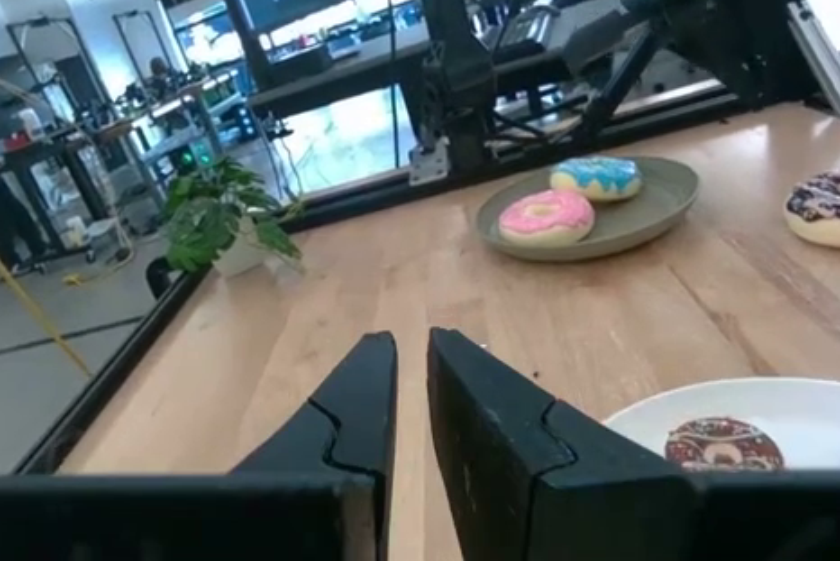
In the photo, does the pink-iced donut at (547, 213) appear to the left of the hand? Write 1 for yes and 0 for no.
0
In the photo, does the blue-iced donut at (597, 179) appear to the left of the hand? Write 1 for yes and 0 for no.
0
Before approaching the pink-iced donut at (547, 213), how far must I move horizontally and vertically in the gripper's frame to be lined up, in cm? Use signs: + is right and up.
(15.3, -8.9)
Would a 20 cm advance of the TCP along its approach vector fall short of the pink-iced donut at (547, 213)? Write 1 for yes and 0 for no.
1
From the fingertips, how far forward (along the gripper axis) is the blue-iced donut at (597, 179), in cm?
39.5
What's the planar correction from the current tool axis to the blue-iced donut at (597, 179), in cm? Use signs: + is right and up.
(20.1, -6.5)
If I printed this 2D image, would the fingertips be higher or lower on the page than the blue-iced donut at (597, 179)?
lower
